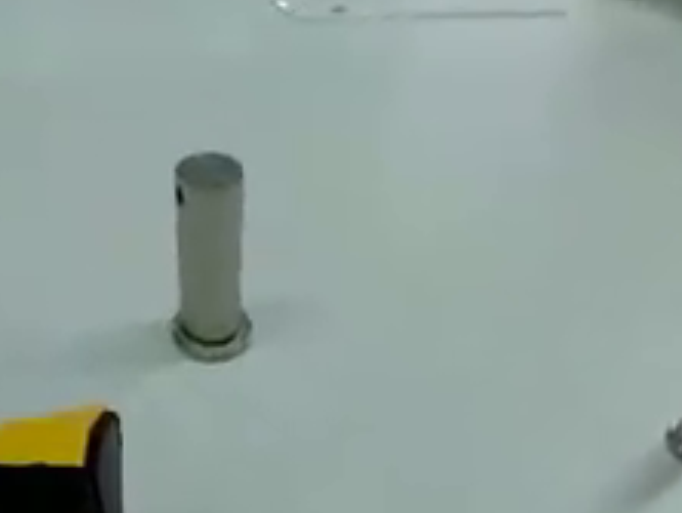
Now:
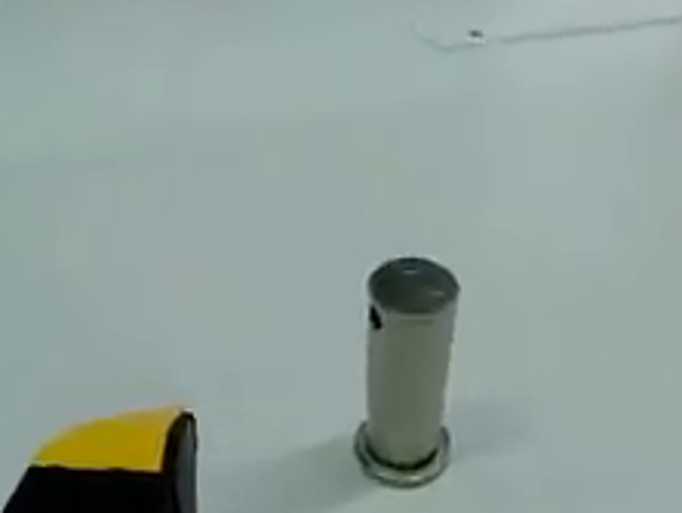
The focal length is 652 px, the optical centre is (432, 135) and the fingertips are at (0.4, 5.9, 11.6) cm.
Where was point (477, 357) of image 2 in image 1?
[287, 270]
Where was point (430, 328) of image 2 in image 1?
[224, 205]
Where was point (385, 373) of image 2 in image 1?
[195, 245]
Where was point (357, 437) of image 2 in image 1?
[173, 317]
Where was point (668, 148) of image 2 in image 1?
[506, 120]
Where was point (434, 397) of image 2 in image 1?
[232, 280]
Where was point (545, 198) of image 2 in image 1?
[378, 152]
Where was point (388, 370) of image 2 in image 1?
[197, 242]
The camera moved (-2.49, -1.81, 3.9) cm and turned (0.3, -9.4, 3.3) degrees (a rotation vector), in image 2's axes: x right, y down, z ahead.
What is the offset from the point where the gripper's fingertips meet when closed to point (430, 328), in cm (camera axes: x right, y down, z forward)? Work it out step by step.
Same point in image 1: (224, 205)
Lens distortion: small
Without the rotation = (224, 205) rotated by (-0.3, 9.4, -3.3) degrees = (341, 214)
Parallax in y = 214 - 328 = -114 px
Pixels from centre = 214 - 135 = 79 px
Depth = (focal length · move down - pixels from centre · move ahead) / parallax = (652 · (-1.81) - 79 · 3.9) / (-114) = (-1180.12 - 308.1) / (-114) = -1488.22 / (-114) = 13.1 cm
Right of the camera = (x - centre x) · depth / focal length = (430 - 432) · 13.1 / 652 = 0.0 cm
Down from the camera = (y - centre y) · depth / focal length = (328 - 135) · 13.1 / 652 = 3.9 cm
Offset = (right, down, depth) - fingertips = (0.0, 3.9, 13.1) - (0.4, 5.9, 11.6) = (-0.4, -2.0, 1.5) cm
Would the fingertips close on that exact spot? no
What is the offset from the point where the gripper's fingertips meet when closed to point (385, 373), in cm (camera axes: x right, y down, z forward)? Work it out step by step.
Same point in image 1: (195, 245)
Lens distortion: significant, but it mostly cancels in the depth
Without the rotation = (195, 245) rotated by (-0.3, 9.4, -3.3) degrees = (316, 254)
Parallax in y = 254 - 373 = -119 px
Pixels from centre = 254 - 135 = 119 px
Depth = (focal length · move down - pixels from centre · move ahead) / parallax = (652 · (-1.81) - 119 · 3.9) / (-119) = (-1180.12 - 464.1) / (-119) = -1644.22 / (-119) = 13.8 cm
Right of the camera ≈ -1.0 cm
Down from the camera ≈ 5.3 cm
Offset = (right, down, depth) - fingertips = (-1.0, 5.3, 13.8) - (0.4, 5.9, 11.6) = (-1.4, -0.6, 2.2) cm
Would the fingertips close on that exact spot? no
